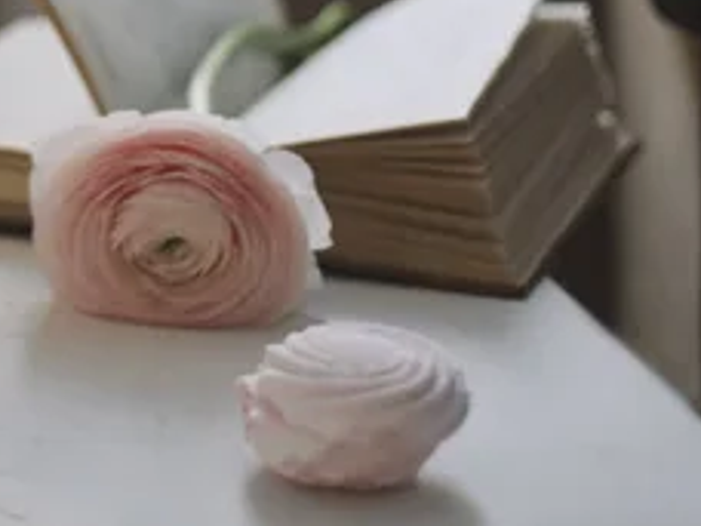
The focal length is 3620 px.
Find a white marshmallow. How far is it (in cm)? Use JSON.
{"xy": [352, 404], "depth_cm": 105.3}
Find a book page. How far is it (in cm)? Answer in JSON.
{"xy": [410, 59], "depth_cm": 129.7}
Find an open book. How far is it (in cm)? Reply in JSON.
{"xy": [364, 115], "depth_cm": 124.1}
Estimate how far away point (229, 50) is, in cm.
134.2
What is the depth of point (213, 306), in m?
1.174
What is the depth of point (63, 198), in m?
1.177
